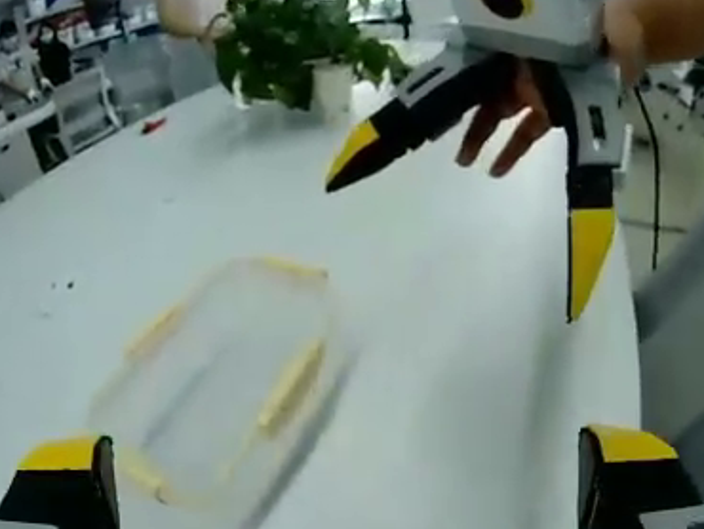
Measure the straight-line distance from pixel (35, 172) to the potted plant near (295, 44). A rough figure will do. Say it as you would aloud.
Two hundred fifty-one centimetres.
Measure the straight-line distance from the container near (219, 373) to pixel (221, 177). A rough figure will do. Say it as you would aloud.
Thirty-nine centimetres.
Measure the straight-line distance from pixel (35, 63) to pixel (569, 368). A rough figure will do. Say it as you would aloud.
Four hundred eighty-four centimetres.
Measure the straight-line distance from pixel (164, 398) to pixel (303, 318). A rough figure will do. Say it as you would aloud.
Fourteen centimetres.
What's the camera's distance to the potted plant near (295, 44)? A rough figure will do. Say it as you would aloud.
Sixty-two centimetres.
